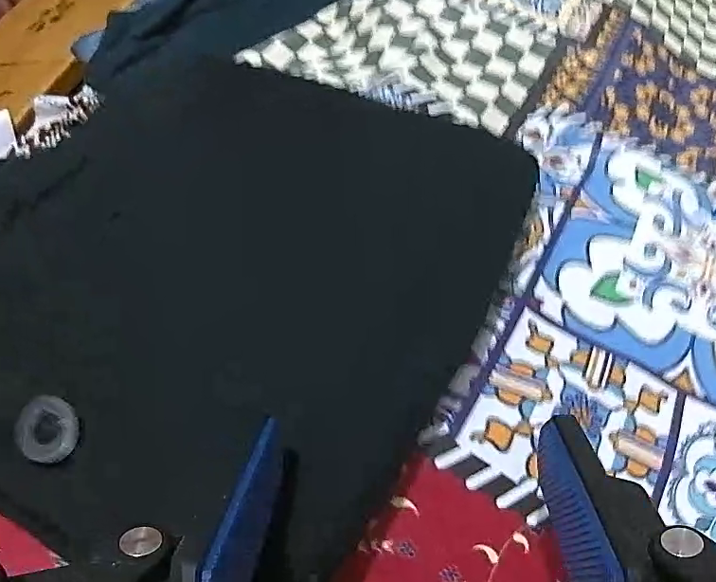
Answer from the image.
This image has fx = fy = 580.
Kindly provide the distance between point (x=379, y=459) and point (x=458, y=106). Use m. 0.200 m
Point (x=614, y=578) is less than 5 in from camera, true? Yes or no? yes
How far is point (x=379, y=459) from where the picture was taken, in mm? 137 mm
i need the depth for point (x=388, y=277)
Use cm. 17.6 cm
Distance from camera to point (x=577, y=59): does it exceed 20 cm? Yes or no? yes
